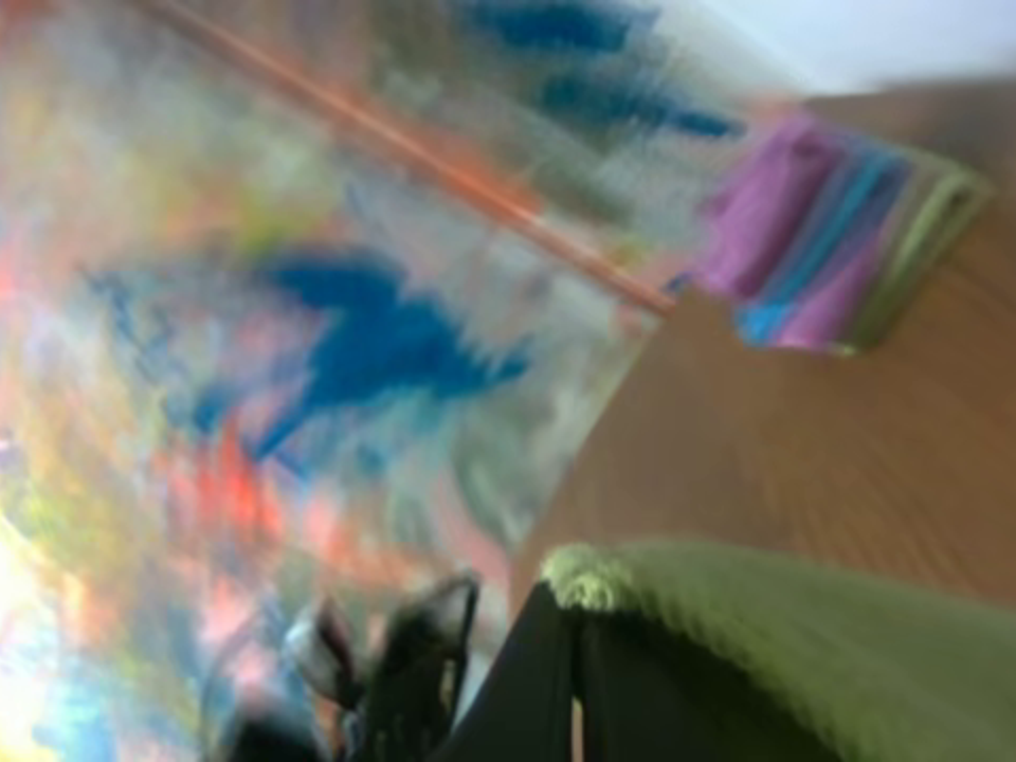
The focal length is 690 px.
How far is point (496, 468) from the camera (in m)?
1.231
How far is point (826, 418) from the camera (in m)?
0.513
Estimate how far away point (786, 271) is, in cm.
51.1
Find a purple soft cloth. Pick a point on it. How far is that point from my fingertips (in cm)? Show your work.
Where the fingertips would meet: pixel (566, 630), depth ≈ 9.5 cm
Purple soft cloth: pixel (758, 204), depth ≈ 50.3 cm
Ahead = object depth − fingertip depth = 50.3 − 9.5 = 40.8 cm
Right of the fingertips ≈ 14.0 cm
Down from the fingertips ≈ -16.2 cm
Total distance = √(ahead² + right² + down²) = √(40.8² + 14.0² + (-16.2)²) = 46.1 cm
